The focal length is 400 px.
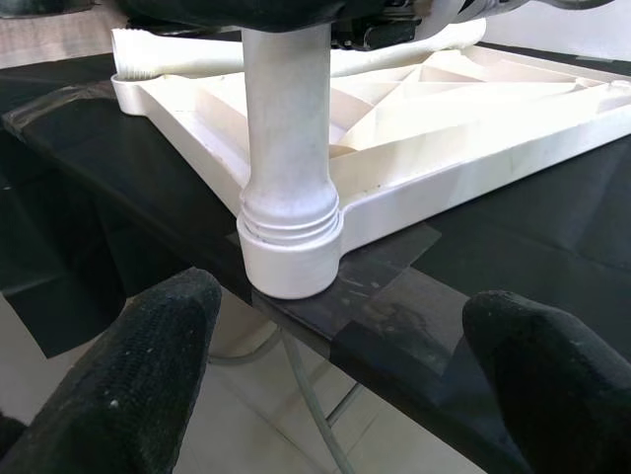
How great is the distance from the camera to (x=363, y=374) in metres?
0.20

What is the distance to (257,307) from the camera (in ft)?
0.79

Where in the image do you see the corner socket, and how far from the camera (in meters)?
[291, 257], 0.209 meters

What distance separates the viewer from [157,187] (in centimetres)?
32.3

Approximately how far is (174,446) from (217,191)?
0.25m

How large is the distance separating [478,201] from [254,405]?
757 millimetres

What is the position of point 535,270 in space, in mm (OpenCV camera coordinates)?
(133, 21, 243)

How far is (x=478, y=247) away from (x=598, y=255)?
0.254ft

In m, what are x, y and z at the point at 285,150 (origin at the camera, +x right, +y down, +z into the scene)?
(-0.014, -0.038, 0.178)

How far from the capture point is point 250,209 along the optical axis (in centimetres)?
20.6

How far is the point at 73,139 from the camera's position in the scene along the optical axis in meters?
0.40

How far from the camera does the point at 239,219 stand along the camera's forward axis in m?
0.22

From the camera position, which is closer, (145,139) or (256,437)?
(145,139)

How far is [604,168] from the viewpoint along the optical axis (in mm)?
354

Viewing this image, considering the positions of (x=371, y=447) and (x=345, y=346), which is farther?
(x=371, y=447)

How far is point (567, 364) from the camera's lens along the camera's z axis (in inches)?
2.62

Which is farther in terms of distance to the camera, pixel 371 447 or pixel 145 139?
pixel 371 447

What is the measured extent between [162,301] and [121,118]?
1.400 ft
